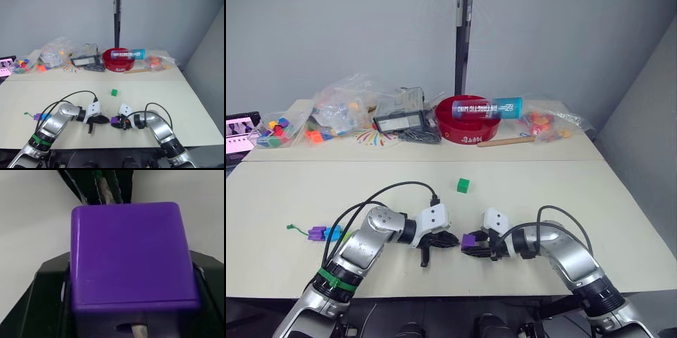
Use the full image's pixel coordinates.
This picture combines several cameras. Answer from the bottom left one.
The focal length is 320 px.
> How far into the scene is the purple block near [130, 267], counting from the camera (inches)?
Roughly 2.8 inches.
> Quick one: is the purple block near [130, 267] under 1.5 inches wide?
Yep.
